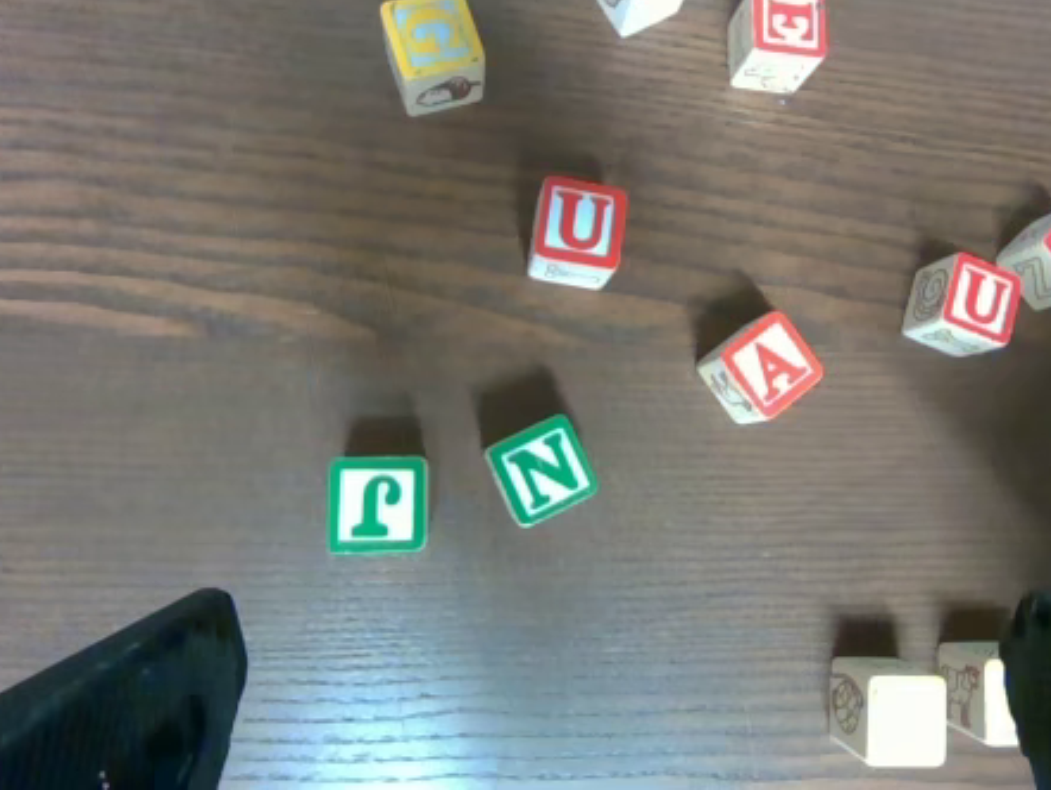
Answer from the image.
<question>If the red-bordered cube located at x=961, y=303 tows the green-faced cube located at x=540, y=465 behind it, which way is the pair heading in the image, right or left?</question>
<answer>right</answer>
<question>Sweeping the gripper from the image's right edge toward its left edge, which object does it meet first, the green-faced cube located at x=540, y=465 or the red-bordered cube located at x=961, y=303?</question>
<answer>the red-bordered cube</answer>
